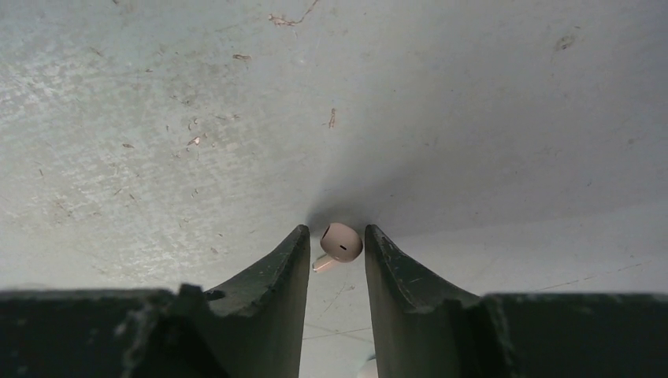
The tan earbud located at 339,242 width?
1.5 centimetres
